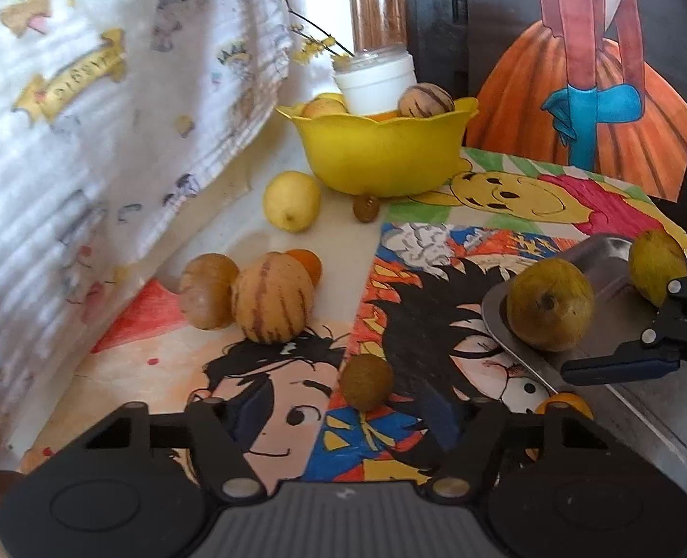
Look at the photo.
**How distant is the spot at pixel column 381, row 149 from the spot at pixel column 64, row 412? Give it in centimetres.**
Close to 31.9 centimetres.

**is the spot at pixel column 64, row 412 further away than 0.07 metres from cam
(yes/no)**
yes

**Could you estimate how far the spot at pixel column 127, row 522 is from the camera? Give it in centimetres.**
Depth: 3.9 centimetres.

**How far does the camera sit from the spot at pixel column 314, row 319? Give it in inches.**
Its depth is about 9.0 inches.

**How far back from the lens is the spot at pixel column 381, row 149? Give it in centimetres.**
Maybe 30.8 centimetres.

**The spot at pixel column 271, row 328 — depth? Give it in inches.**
Around 7.7 inches.

